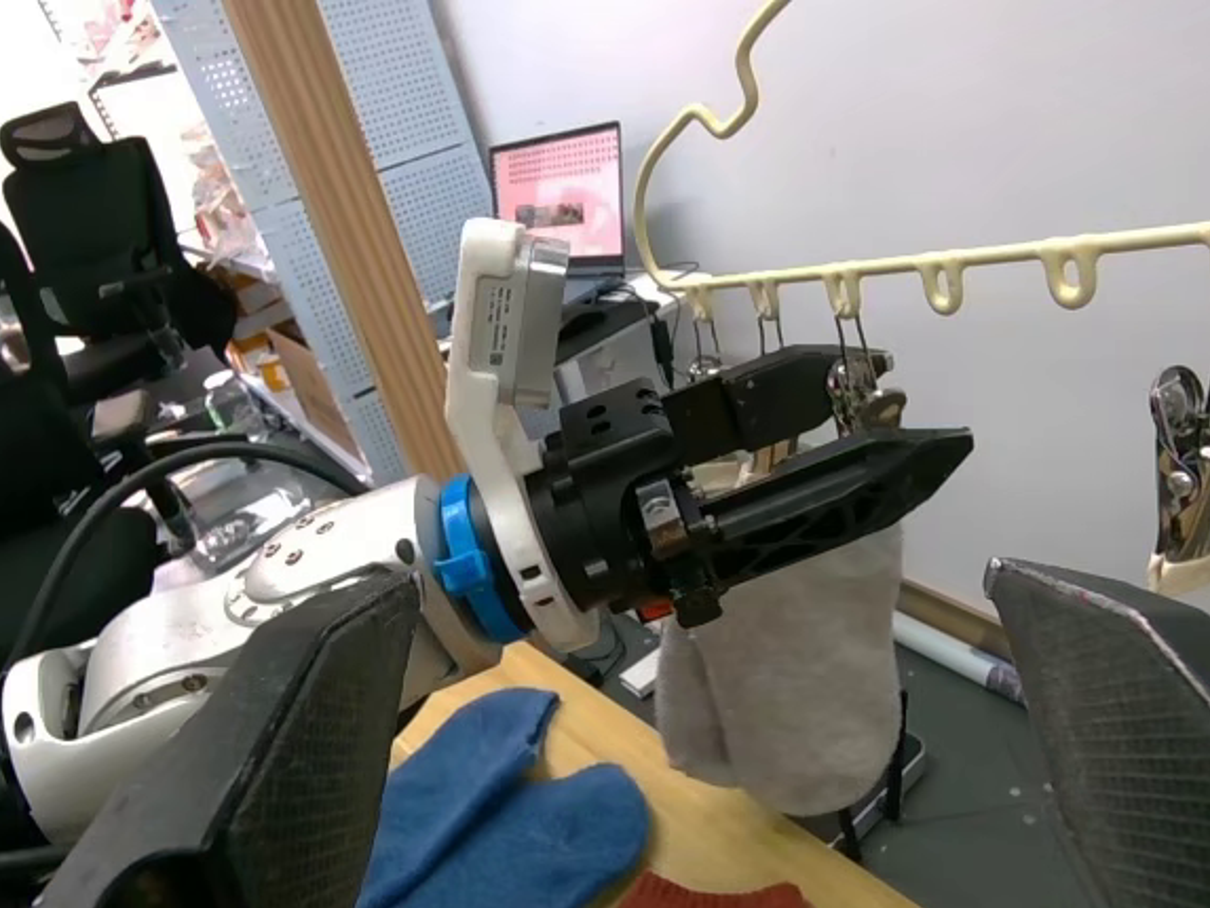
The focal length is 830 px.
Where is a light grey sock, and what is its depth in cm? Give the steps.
Location: (797, 655)
Edge pixels: (661, 667), (896, 671)
Size in the image = √((896 − 661)² + (671 − 667)²) = 235 px
True size ≈ 10.1 cm
Depth = focal length × true size ÷ size in the image = 830 × 10.1 ÷ 235 = 35.7 cm
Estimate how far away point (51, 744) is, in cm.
21.1
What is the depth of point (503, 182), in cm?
157.4
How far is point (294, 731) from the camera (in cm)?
6.9
